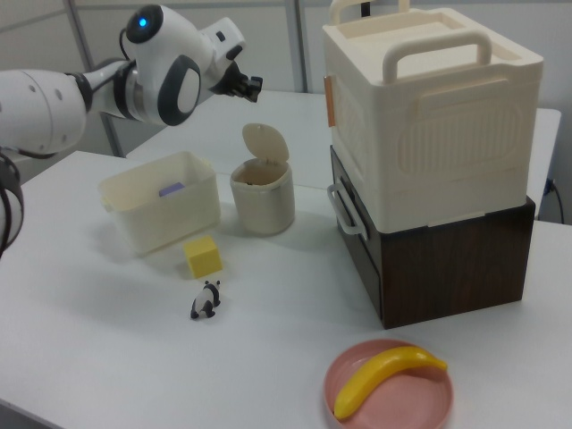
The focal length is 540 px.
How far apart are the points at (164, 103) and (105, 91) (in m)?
0.113
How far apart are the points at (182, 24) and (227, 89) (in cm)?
18.7
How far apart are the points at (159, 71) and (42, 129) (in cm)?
24.4
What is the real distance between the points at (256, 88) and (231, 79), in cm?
6.2
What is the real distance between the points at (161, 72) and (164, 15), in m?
0.085
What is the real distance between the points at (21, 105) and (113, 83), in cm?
27.1
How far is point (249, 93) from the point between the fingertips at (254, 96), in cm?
4.8
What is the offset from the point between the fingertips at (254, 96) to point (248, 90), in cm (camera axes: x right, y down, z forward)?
-1.0, -0.2, -5.2
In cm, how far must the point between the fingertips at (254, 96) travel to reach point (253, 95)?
6.0
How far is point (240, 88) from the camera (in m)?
1.071
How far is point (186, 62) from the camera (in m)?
0.865
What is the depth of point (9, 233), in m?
0.581
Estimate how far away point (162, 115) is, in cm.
86.6
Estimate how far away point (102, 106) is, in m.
0.894
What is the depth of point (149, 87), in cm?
85.0
